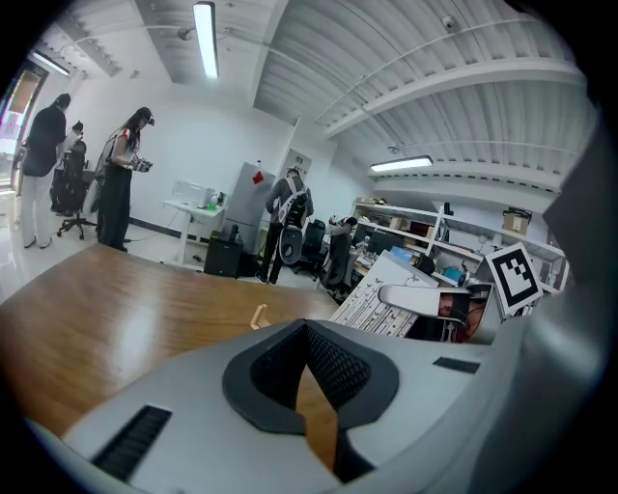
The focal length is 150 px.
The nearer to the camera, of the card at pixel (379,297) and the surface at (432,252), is the card at pixel (379,297).
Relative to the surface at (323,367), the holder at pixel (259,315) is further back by 0.26 m.
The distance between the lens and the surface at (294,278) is 2.57 m.
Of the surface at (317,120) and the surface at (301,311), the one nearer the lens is the surface at (301,311).
